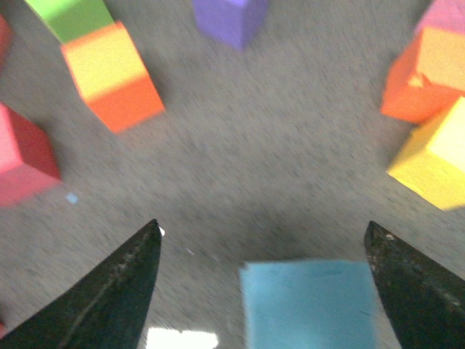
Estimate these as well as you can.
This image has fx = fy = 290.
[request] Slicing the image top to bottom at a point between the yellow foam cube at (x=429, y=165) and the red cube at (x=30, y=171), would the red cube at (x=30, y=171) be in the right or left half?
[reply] left
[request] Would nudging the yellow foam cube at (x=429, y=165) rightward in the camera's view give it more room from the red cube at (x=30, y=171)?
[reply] yes
